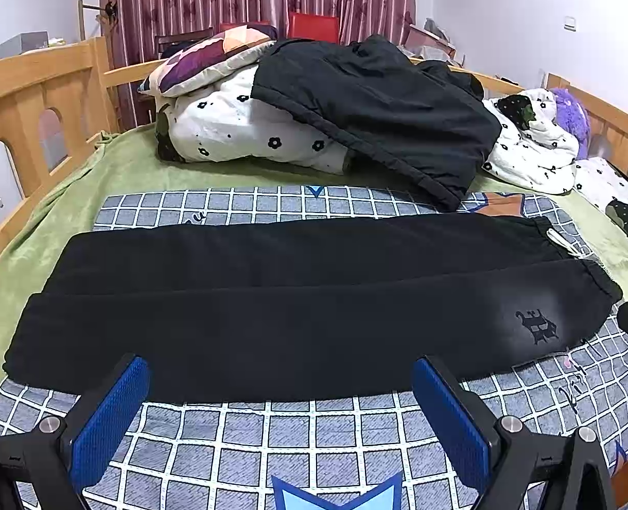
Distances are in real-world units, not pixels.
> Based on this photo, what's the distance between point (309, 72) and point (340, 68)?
around 7.9 centimeters
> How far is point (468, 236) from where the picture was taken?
around 50.3 centimeters
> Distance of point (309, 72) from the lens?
around 55.0 centimeters
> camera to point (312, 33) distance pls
around 177.1 centimeters
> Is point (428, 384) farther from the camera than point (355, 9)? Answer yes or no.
no
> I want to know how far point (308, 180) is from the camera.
around 64.4 centimeters
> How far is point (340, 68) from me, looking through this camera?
around 58.1 centimeters
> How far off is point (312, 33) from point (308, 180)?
around 176.1 centimeters
